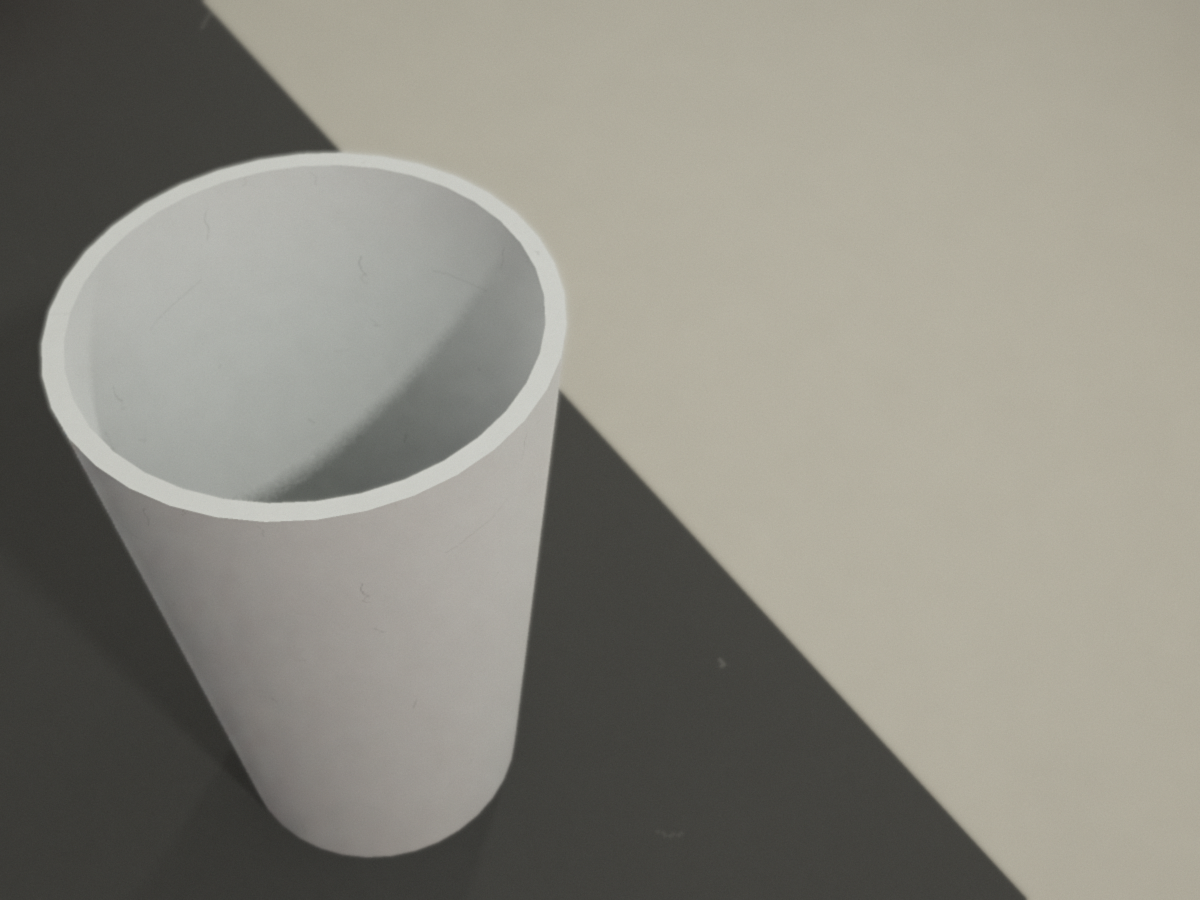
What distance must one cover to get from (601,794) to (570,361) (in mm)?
996

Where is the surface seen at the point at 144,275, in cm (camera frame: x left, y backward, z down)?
(6.9, -24.4, -2.6)

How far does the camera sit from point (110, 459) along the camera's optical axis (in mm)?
210

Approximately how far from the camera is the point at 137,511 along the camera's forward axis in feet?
0.695

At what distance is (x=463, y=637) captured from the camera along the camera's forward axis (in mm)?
243

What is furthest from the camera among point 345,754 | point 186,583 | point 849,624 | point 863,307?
point 863,307

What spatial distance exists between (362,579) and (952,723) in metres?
0.914

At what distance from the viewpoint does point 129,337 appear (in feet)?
0.803

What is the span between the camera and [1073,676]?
1.100m

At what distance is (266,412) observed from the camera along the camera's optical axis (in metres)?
0.277

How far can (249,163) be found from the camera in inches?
9.79

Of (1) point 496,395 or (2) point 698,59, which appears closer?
(1) point 496,395

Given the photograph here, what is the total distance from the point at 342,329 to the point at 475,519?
0.064 m

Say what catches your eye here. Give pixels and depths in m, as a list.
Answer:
- cup (317,396): 0.280 m

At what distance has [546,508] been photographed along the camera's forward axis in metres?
0.349

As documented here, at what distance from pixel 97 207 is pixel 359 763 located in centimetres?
20.7

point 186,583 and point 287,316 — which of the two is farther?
point 287,316

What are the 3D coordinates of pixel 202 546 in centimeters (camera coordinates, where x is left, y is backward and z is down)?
(5.2, -21.1, 1.3)
